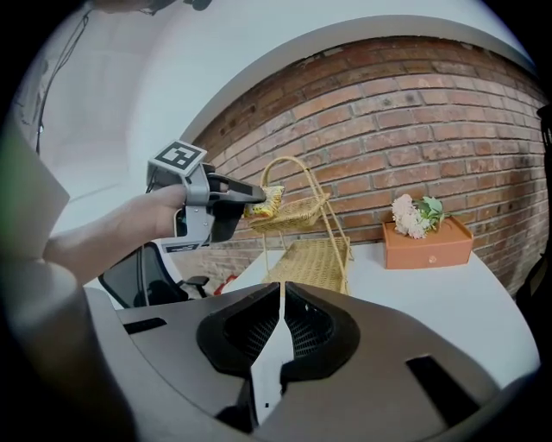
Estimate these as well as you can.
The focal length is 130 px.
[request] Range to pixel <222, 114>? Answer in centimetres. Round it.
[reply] It's 49 centimetres away.
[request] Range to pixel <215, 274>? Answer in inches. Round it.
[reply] Pixel <215, 274> sits about 43 inches away.
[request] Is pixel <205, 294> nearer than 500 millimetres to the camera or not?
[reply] No
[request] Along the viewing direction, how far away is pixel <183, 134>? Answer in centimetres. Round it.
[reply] The camera is 47 centimetres from pixel <183, 134>.
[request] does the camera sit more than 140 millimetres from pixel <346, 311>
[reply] No
